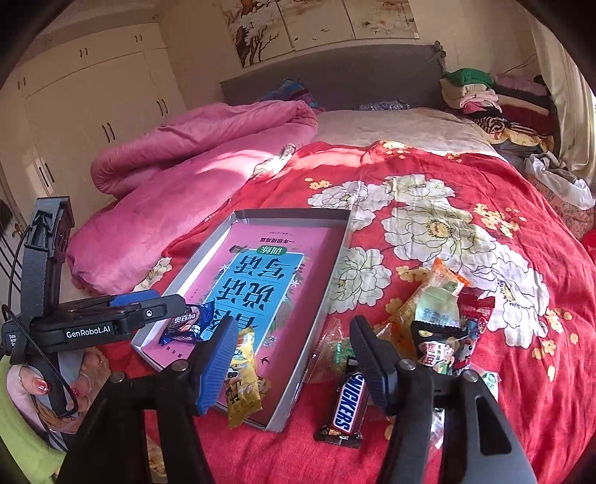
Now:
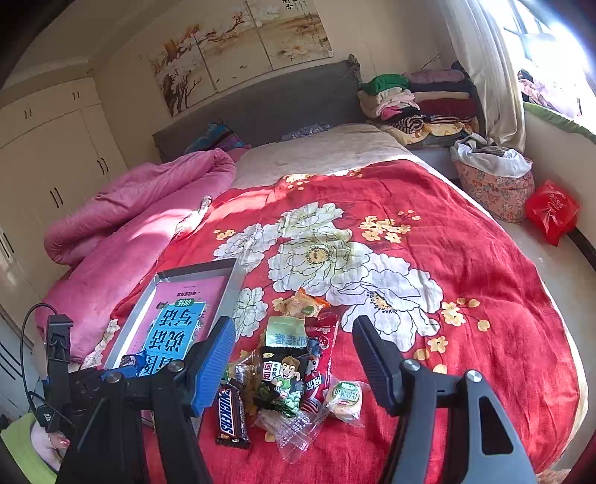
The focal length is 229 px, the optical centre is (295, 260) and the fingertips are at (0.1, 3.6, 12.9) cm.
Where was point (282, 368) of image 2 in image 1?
[445, 351]
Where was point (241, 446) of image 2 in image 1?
[351, 445]
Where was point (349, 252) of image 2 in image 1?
[474, 234]
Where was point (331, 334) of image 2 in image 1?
[488, 318]
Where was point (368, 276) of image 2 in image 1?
[497, 264]
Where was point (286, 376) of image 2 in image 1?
[446, 362]
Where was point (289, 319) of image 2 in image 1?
[442, 292]
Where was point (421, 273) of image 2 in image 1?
[536, 274]
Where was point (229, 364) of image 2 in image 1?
[346, 340]
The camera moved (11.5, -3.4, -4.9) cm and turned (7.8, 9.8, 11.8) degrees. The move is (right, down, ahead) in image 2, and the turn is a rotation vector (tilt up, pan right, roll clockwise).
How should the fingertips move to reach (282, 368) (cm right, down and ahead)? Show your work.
In image 1: (445, 351)
Lens distortion: too large to triangulate
Depth ~ 19.3 cm
Right of the camera ~ -1.2 cm
Down from the camera ~ 9.9 cm
From the fingertips = (right, down, depth) - fingertips = (-1.2, 9.9, 19.3) - (0.1, 3.6, 12.9) = (-1.3, 6.3, 6.4) cm
Would closing now pinch that exact spot? no
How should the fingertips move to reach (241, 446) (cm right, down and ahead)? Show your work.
In image 1: (351, 445)
Lens distortion: too large to triangulate
Depth ~ 17.7 cm
Right of the camera ~ -5.7 cm
Down from the camera ~ 19.6 cm
From the fingertips = (right, down, depth) - fingertips = (-5.7, 19.6, 17.7) - (0.1, 3.6, 12.9) = (-5.8, 16.0, 4.8) cm
Would closing now pinch that exact spot? no
